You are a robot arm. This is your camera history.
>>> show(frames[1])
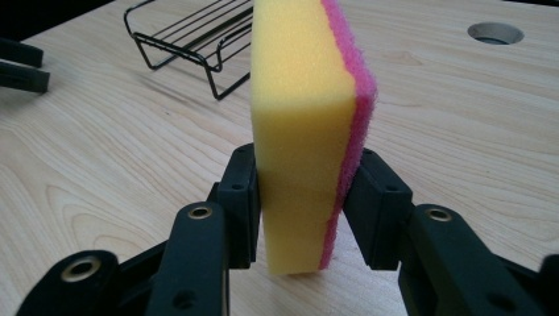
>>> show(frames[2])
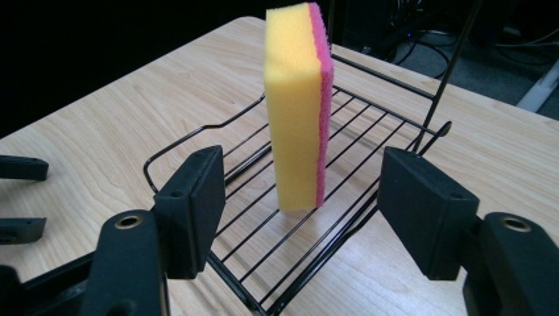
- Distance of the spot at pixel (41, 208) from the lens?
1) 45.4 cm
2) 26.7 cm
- 2) 26.7 cm
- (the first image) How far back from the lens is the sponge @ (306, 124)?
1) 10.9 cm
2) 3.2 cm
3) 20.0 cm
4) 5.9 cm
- 4) 5.9 cm
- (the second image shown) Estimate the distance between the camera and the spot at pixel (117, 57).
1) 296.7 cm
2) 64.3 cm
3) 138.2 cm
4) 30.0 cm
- 2) 64.3 cm
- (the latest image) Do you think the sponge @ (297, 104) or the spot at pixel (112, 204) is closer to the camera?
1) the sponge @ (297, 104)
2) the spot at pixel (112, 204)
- 1) the sponge @ (297, 104)
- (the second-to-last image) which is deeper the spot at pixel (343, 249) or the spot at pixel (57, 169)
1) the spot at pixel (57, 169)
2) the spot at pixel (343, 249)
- 1) the spot at pixel (57, 169)
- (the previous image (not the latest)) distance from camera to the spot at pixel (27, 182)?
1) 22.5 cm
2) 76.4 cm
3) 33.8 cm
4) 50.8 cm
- 1) 22.5 cm
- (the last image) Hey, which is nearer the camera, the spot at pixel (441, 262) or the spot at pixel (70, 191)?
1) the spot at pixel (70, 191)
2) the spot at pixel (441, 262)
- 2) the spot at pixel (441, 262)
